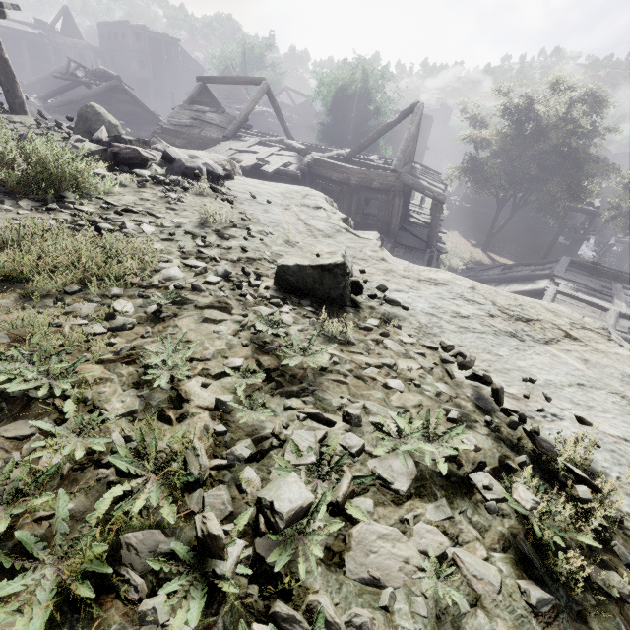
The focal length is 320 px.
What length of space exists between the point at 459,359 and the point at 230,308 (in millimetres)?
1636

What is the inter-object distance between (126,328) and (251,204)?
3.91 metres

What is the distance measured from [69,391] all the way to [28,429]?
195 mm

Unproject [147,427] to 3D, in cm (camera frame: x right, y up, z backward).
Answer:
(-73, -49, -137)

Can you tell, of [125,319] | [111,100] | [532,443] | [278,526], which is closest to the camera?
[278,526]

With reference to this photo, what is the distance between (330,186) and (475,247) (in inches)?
752

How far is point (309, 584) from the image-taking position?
40.3 inches

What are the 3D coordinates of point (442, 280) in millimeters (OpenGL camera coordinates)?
(1471, 403, -3635)

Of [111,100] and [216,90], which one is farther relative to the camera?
[216,90]

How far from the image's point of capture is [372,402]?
1835 millimetres

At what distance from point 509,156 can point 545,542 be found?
2925 cm

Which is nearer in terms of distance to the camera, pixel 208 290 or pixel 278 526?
pixel 278 526

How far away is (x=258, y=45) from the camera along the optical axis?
45.2 metres

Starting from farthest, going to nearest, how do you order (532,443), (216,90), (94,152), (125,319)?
1. (216,90)
2. (94,152)
3. (125,319)
4. (532,443)

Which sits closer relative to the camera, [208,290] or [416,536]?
[416,536]

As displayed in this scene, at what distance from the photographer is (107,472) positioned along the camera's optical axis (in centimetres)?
119

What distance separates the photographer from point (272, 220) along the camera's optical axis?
468 centimetres

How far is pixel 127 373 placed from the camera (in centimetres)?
165

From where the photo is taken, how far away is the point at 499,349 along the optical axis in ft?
9.02

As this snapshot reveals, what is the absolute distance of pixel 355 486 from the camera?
134 cm

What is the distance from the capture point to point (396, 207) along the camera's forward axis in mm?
15359

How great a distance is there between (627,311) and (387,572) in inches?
676

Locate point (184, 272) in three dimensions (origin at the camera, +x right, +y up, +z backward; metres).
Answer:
(-1.10, 0.36, -2.66)
